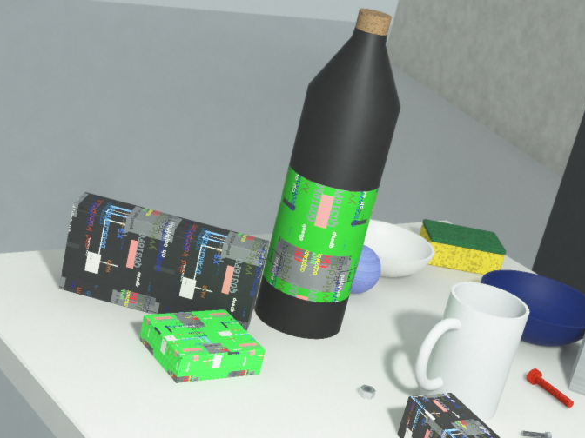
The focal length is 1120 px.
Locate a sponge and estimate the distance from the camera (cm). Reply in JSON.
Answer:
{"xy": [463, 247], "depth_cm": 132.2}

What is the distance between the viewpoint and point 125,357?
3.153 feet

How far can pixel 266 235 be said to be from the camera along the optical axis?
4.257 ft

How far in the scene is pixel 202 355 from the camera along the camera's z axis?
3.091 feet

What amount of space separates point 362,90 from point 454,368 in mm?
258

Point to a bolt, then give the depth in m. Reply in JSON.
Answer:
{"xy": [538, 380], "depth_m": 1.085}

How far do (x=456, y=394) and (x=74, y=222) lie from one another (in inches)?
14.93

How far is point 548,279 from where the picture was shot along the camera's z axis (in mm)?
1254

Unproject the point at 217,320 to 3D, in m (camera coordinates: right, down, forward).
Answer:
(-0.068, 0.092, 1.009)

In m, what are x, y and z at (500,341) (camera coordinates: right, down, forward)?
(0.179, 0.106, 0.967)

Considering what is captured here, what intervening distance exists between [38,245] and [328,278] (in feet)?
6.503

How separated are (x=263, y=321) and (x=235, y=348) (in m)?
0.122

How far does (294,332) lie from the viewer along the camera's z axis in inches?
42.17

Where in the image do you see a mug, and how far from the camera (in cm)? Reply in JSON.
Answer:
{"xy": [473, 347], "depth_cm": 97.0}

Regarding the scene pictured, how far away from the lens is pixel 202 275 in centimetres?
102.7

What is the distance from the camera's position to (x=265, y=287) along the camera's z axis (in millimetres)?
1083

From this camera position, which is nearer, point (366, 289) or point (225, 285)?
point (225, 285)

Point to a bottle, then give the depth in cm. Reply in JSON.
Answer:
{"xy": [331, 186], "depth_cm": 101.9}

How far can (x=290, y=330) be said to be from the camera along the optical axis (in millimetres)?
1071
